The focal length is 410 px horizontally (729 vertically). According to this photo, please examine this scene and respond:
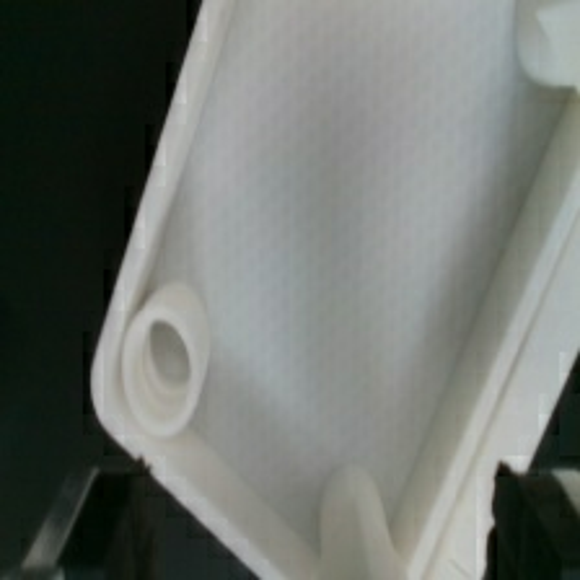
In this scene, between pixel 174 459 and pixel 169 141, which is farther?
pixel 174 459

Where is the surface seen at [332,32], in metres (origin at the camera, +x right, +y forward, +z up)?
(0.017, 0.179, 0.062)

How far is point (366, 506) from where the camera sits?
18.2 centimetres

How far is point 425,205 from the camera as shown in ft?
0.620

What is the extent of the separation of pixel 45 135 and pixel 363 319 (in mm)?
155

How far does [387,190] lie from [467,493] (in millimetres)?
84

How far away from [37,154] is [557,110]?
0.236 m

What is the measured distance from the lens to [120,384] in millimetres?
176

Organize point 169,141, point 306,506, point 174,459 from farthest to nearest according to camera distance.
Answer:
1. point 306,506
2. point 174,459
3. point 169,141

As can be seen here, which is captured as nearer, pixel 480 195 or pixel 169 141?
pixel 169 141

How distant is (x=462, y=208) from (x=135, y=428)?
156 millimetres

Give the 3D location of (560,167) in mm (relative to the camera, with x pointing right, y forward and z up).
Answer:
(112, 173, 28)

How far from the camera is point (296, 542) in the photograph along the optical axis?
0.667ft

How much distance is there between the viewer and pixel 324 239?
0.191 meters

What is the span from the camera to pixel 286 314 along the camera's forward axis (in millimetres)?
196

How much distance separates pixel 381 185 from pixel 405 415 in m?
0.065

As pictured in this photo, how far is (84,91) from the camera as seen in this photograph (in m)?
0.185

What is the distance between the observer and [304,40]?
180 millimetres

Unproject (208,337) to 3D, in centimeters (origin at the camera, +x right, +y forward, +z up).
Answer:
(-4.0, 19.3, -1.4)

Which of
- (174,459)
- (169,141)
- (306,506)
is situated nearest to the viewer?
(169,141)

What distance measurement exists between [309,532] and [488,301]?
10.7 centimetres

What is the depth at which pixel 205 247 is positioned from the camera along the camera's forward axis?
19.2cm
